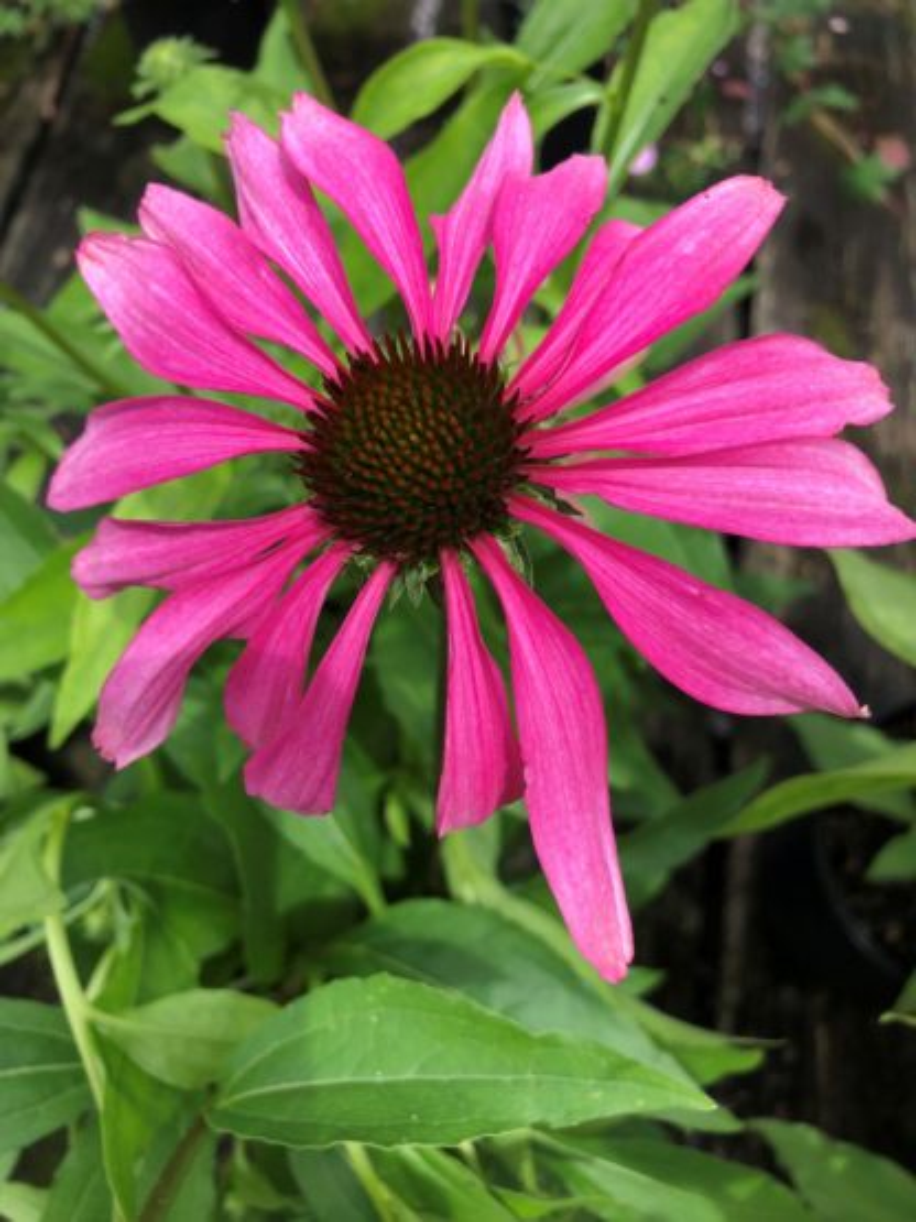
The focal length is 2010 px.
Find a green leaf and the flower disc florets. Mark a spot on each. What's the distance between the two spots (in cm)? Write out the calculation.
Green leaf: at (421, 1073), depth ≈ 25.5 cm
Flower disc florets: at (412, 450), depth ≈ 27.9 cm
Gap in the image plane ≈ 8.1 cm
Depth gap = 27.9 - 25.5 = 2.4 cm
Distance = √(gap in the image plane² + depth gap²) = √(8.1² + 2.4²) = 8.4 cm
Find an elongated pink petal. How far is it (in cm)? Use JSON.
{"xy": [564, 769], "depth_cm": 24.8}
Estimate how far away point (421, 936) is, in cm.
31.6
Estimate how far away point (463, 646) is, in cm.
26.2
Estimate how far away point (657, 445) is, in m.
0.25
